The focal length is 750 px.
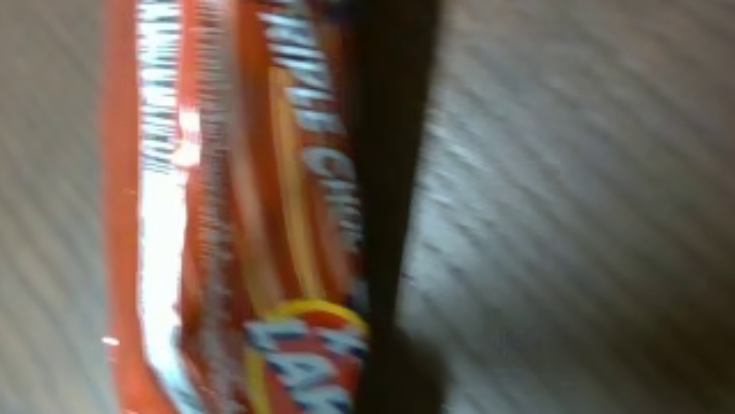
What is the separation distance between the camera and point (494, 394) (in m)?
0.11

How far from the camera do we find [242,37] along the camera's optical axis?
91mm

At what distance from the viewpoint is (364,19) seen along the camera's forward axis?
0.11 m

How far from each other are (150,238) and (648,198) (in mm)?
63

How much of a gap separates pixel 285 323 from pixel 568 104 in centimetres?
4.6

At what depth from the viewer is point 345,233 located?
0.327 feet

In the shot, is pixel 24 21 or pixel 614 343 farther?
pixel 24 21

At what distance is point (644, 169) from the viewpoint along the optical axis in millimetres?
98

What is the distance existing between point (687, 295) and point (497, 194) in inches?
1.04

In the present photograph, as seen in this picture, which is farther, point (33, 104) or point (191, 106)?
point (33, 104)

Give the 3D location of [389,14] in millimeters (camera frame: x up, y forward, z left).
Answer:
(27, 111, -3)

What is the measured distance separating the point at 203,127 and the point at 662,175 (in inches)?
2.22

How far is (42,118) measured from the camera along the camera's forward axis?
144mm

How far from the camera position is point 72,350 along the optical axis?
5.78 inches

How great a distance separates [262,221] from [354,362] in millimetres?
24

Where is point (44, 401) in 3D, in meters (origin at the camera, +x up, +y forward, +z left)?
(-0.042, 0.152, 0.070)

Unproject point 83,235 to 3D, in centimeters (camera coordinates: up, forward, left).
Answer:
(-0.6, 14.2, 5.6)

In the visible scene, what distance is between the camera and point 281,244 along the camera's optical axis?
97 mm

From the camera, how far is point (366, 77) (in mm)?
113

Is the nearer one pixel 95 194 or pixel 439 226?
pixel 439 226
